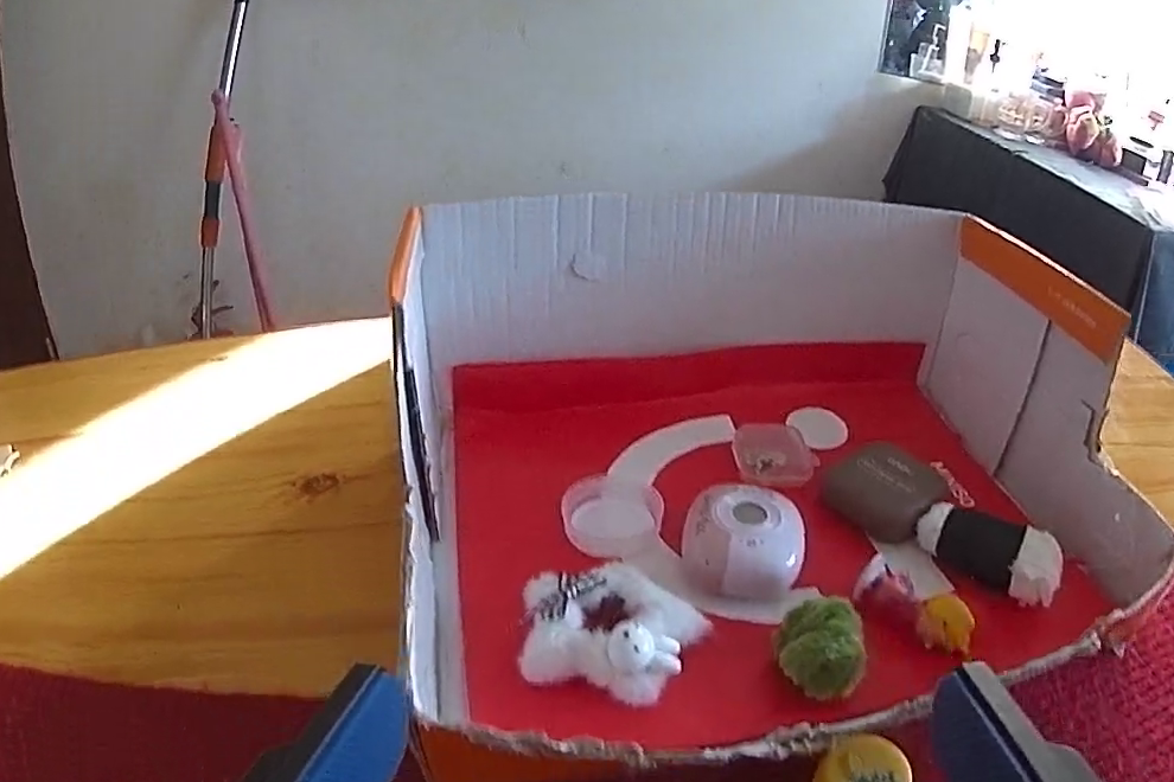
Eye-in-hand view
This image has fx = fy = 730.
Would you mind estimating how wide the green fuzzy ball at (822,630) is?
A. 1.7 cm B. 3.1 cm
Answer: B. 3.1 cm
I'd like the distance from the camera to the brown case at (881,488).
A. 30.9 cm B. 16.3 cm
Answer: A. 30.9 cm
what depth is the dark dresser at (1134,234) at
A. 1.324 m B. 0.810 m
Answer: B. 0.810 m
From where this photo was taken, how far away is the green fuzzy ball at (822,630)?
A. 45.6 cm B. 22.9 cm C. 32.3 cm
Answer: B. 22.9 cm
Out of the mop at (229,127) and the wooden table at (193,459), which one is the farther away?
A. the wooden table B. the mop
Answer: B. the mop
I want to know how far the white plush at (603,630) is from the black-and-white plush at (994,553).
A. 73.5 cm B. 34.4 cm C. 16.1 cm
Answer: C. 16.1 cm
